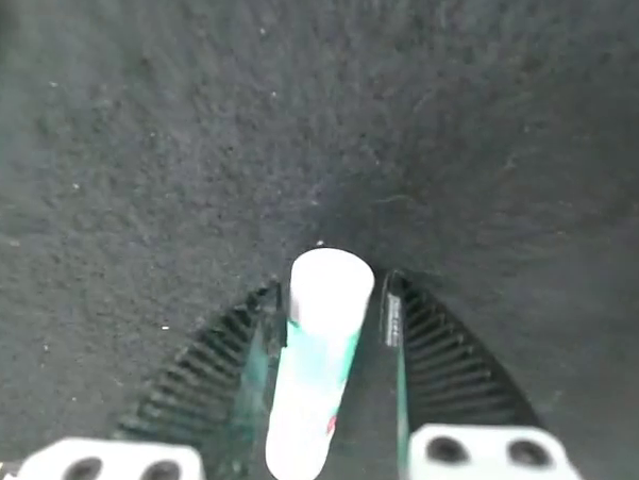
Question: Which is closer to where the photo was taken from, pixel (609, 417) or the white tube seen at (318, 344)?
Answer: white tube seen at (318, 344)

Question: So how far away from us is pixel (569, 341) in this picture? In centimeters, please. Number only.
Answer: 13.2

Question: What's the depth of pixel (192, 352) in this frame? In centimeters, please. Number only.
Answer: 10.6

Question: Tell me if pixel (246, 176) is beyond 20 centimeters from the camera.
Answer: No

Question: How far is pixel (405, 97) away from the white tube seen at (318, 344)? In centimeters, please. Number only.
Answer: 6.5

